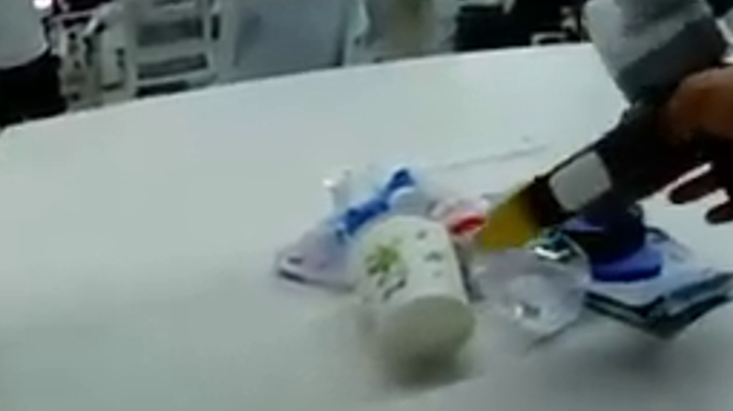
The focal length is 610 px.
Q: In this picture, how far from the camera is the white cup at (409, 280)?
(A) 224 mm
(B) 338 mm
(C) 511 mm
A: B
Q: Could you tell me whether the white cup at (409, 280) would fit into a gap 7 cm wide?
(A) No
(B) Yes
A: B
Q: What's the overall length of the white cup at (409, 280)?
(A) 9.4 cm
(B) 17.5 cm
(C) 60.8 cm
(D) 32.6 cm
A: A
